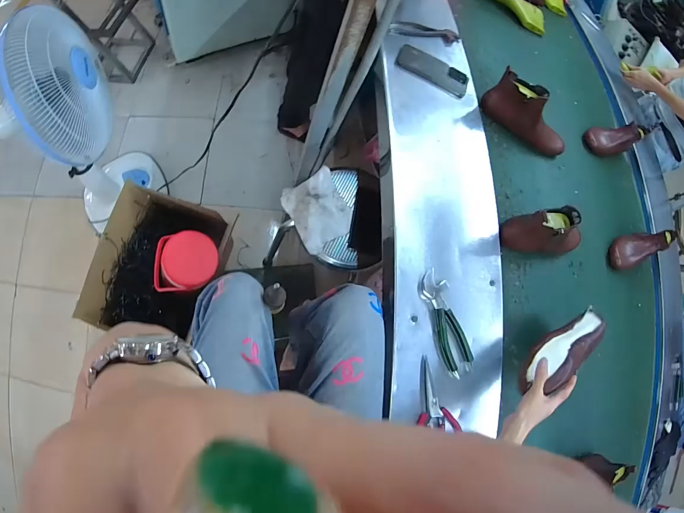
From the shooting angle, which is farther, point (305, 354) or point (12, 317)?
point (12, 317)

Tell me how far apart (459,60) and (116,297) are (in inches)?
46.14

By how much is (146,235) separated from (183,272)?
29.2 centimetres

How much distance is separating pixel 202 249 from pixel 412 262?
1.728ft

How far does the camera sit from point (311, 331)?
628 millimetres

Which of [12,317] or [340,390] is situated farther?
[12,317]

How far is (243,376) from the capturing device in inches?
20.68

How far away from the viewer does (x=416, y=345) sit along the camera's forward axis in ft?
1.957

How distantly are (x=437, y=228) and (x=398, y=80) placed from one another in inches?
13.01

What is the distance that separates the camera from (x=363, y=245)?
3.014 feet

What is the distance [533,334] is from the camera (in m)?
0.682

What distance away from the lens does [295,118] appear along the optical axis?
1342mm

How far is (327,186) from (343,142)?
617 mm

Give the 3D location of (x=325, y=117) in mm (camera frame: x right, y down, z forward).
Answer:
(-26, -273, 680)

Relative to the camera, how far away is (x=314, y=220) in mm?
895

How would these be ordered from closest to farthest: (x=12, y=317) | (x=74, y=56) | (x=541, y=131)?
(x=74, y=56), (x=541, y=131), (x=12, y=317)

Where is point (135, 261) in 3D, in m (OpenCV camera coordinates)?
(-0.622, 0.015, 0.979)

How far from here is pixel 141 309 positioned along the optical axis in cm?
95.1

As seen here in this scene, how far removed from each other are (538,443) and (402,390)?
0.329 metres

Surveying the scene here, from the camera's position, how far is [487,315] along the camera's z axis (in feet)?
2.088

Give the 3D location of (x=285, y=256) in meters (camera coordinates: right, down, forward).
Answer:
(-0.222, -0.001, 1.424)

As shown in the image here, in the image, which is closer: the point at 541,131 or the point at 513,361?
the point at 513,361

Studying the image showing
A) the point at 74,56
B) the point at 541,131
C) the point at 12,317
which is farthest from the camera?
the point at 12,317
